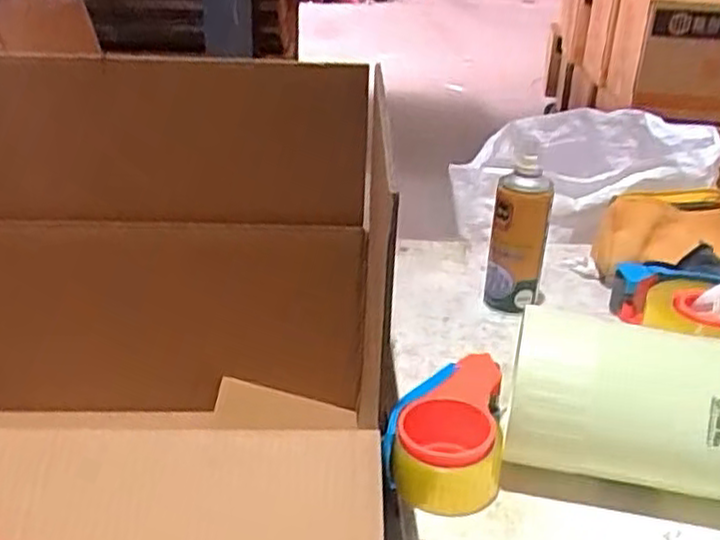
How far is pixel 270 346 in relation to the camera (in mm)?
1121

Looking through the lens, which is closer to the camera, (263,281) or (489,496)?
(489,496)

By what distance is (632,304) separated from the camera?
2.846ft

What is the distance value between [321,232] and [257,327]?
0.20 meters

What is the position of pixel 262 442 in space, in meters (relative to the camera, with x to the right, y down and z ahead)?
(-0.081, 0.143, 0.617)

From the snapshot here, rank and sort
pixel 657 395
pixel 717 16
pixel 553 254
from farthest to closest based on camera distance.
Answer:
pixel 717 16 → pixel 553 254 → pixel 657 395

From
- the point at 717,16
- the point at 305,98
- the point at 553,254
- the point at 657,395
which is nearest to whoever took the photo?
the point at 657,395

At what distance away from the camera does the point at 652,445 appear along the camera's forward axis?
55.9 cm

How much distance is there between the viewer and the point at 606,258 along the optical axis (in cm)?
98.0

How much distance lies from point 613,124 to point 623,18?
83.8 cm

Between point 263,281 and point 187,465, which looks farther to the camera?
point 263,281

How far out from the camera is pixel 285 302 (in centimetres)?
108.2

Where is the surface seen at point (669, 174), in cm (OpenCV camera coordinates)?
(43.8, -13.5, 105.2)

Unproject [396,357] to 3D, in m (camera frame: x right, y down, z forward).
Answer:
(0.040, 0.096, 0.820)

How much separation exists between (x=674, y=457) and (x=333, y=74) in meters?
0.57

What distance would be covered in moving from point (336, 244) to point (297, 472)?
446 millimetres

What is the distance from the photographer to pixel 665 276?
872 mm

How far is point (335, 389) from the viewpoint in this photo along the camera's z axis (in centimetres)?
113.4

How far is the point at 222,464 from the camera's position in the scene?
24.36 inches

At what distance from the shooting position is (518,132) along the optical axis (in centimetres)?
121.0

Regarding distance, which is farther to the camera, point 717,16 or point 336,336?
point 717,16

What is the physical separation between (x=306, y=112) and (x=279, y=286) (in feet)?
0.86

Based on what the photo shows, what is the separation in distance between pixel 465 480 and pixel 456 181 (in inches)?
22.52
